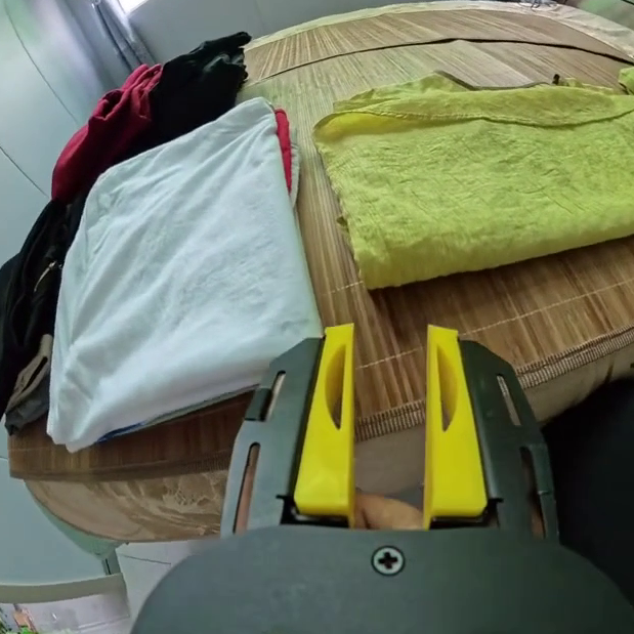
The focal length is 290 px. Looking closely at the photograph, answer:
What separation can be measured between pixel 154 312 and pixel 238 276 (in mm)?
109

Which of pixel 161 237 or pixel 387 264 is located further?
pixel 161 237

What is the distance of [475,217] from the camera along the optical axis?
0.785ft

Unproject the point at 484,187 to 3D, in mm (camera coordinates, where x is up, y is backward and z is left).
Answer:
(150, -269, -179)

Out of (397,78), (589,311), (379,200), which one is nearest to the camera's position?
(589,311)

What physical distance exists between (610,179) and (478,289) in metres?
0.299

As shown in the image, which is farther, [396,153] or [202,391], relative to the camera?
[396,153]

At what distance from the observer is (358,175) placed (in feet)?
1.119

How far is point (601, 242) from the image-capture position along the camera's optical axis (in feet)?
0.675

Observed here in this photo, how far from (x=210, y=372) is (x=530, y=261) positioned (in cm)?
31.3

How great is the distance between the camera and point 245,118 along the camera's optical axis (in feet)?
1.393

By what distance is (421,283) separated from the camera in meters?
0.266

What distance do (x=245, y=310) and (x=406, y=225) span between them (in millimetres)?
158

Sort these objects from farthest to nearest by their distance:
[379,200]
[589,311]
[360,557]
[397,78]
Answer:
[397,78], [379,200], [589,311], [360,557]

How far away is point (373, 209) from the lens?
0.930 feet

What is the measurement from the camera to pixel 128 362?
271 mm

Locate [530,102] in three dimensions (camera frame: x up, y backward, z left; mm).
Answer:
(372, -315, -323)

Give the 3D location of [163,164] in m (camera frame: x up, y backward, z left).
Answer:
(0.268, -0.453, 0.286)

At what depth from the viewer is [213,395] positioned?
9.15 inches

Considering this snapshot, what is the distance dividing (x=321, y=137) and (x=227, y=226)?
0.806 ft

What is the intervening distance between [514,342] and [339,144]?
371 mm

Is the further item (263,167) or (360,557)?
(263,167)

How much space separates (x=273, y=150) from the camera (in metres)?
0.356
